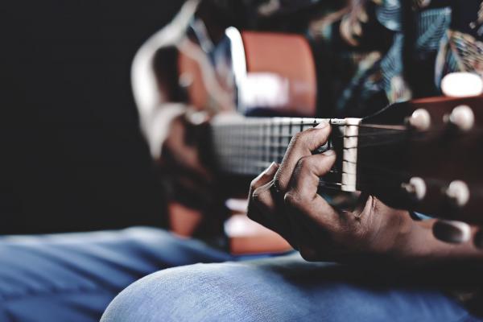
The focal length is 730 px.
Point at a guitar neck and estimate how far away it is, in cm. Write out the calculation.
Pixel: (264, 141)
Edges: (212, 146), (356, 126)
Apparent size = √((356 - 212)² + (146 - 126)²) = 145 px
Actual size ≈ 13.5 cm
Depth = focal length · actual size / apparent size = 730 · 13.5 / 145 = 68.0 cm
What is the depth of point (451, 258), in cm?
52.4
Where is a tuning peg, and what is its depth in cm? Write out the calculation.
Pixel: (452, 231)
Edges: (432, 229), (470, 234)
Apparent size = √((470 - 432)² + (234 - 229)²) = 38 px
Actual size ≈ 2.2 cm
Depth = focal length · actual size / apparent size = 730 · 2.2 / 38 = 42.3 cm
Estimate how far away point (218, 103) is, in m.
0.869
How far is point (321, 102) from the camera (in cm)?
69.4
